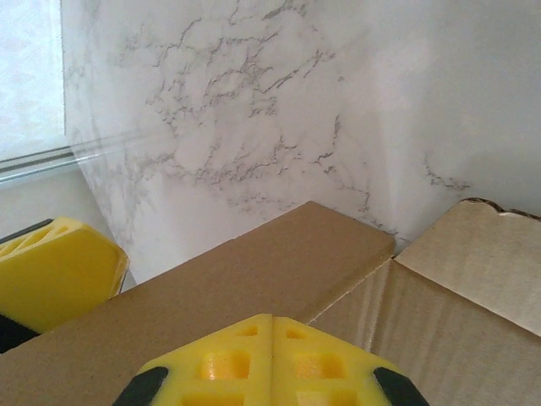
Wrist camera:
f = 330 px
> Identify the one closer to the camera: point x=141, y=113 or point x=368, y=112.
point x=368, y=112
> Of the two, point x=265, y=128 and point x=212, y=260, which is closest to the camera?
point x=212, y=260
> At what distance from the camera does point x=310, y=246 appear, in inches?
about 5.5 inches
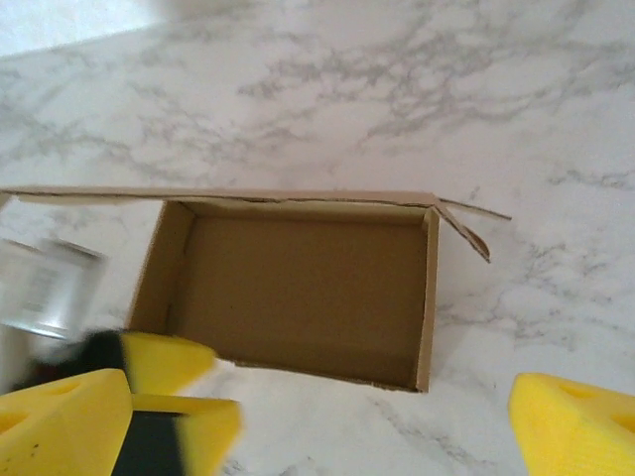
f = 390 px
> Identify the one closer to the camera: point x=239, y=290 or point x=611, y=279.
point x=611, y=279
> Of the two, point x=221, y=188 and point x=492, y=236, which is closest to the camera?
point x=492, y=236
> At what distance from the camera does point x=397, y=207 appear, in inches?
about 14.3 inches
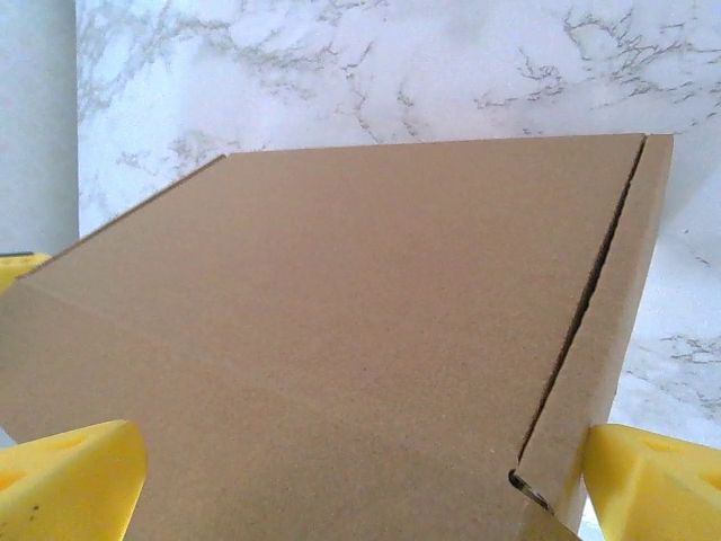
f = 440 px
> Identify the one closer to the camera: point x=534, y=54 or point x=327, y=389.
point x=327, y=389
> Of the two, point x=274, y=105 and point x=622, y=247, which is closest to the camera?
point x=622, y=247
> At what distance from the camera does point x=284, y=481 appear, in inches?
about 4.0 inches
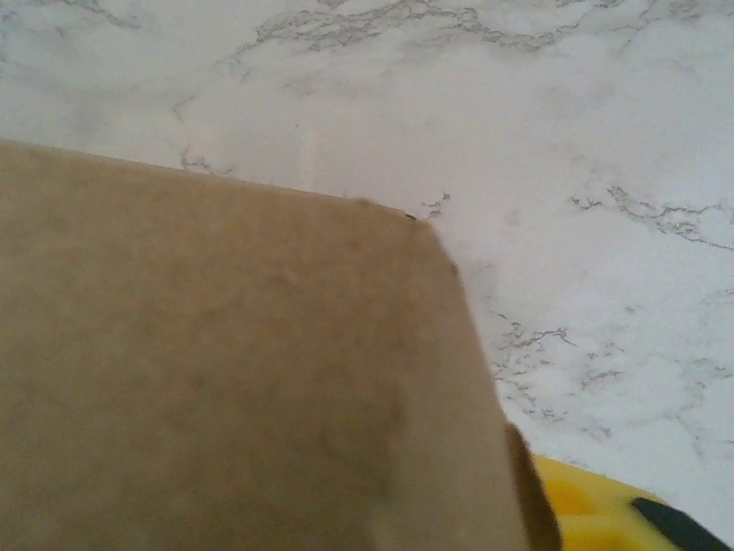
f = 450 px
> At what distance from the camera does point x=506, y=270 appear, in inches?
about 9.3 inches
